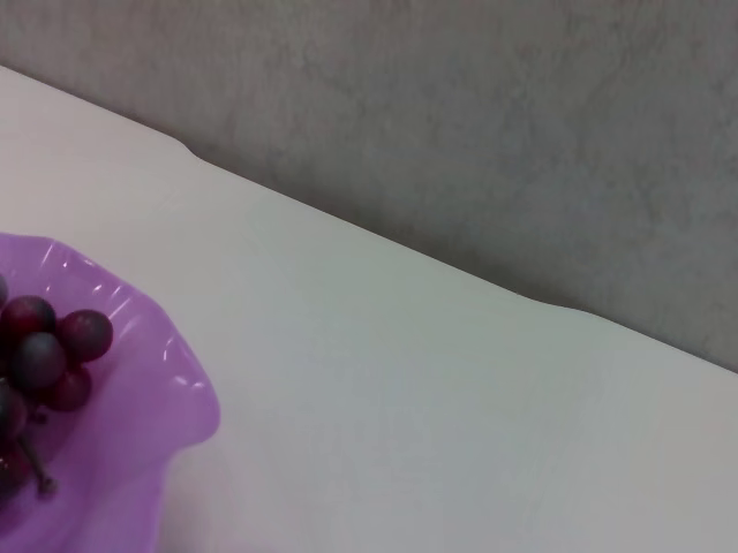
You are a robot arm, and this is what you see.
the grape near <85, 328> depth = 246 mm.
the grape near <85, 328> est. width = 18 mm.
